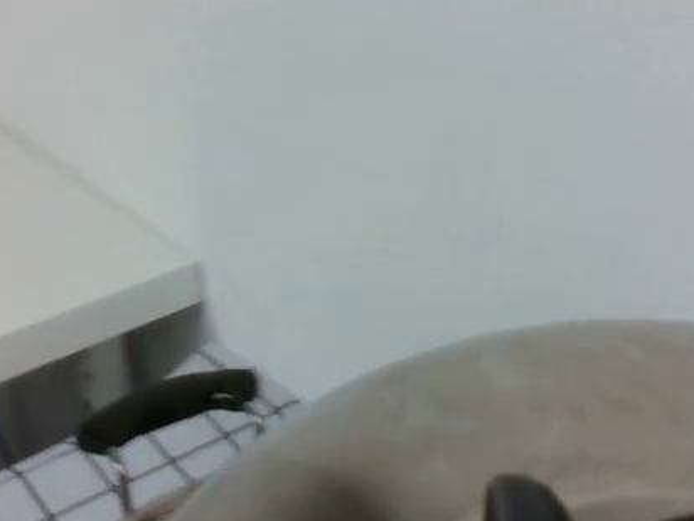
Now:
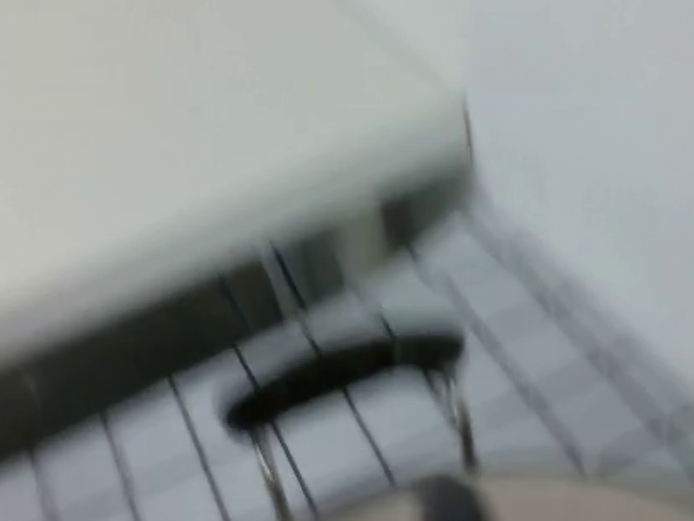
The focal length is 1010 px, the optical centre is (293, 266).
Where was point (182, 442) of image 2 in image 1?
out of view
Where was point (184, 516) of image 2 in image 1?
out of view
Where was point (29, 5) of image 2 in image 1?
out of view
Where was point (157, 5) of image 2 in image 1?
out of view
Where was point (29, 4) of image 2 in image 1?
out of view
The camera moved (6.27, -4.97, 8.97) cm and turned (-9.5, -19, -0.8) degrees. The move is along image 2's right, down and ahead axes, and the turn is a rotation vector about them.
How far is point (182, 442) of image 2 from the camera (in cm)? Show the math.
Match in image 1: out of view, so can't triangulate
Estimated depth: about 51.7 cm
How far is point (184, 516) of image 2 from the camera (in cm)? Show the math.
Match in image 1: out of view, so can't triangulate
Estimated depth: about 48.2 cm
